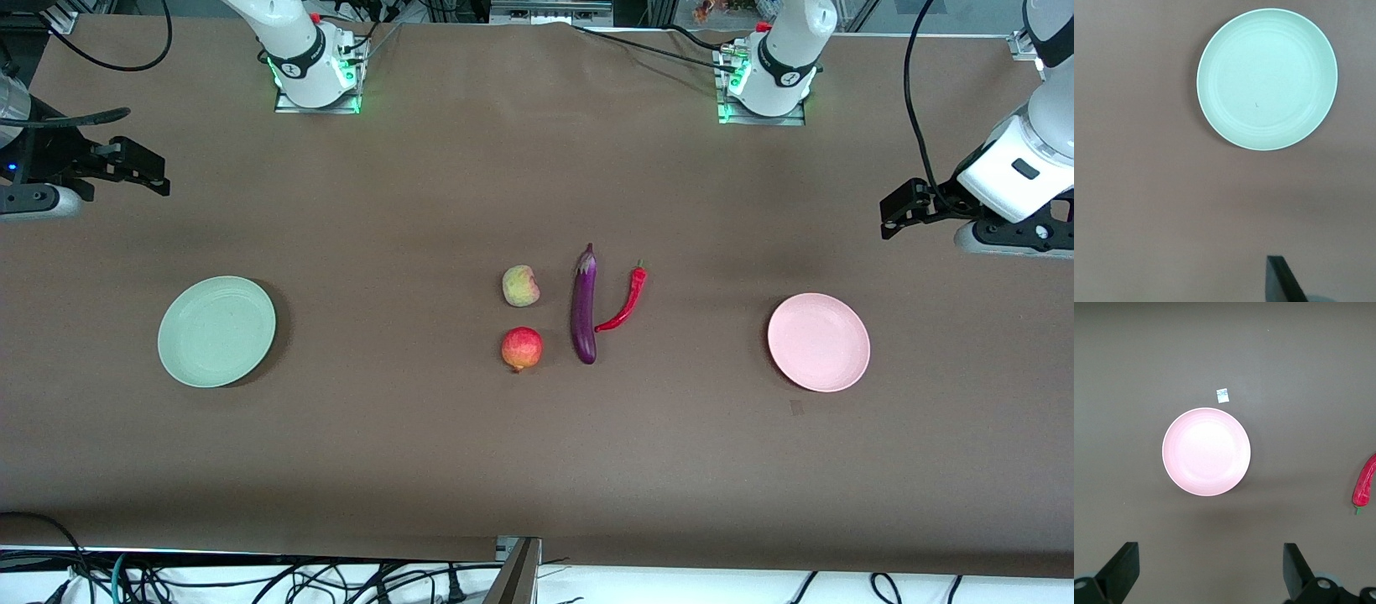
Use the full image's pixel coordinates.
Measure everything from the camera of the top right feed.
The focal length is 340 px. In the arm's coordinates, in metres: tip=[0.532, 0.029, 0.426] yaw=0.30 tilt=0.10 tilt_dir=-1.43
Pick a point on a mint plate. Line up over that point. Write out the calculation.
Mint plate: at (1267, 79)
Going straight down, the gripper lands at: (1187, 120)
Error right in the image ≈ 0.133 m
Error up in the image ≈ 0.070 m
Image right, in the arm's axes = (cos(yaw), sin(yaw)) = (cos(0.30), sin(0.30)) = (0.955, 0.296)
Image up, in the arm's axes = (-sin(yaw), cos(yaw)) = (-0.296, 0.955)
Move = error right * image right + error up * image up = 0.133 * (0.955, 0.296) + 0.070 * (-0.296, 0.955) = (0.106, 0.106) m
Target = tip + move = (0.532, 0.029) + (0.106, 0.106) = (0.638, 0.135) m
Distance to move = sqrt(0.106^2 + 0.106^2) = 0.150 m
Already lined up (within 0.02 m)? 0.150 >= 0.02, so no
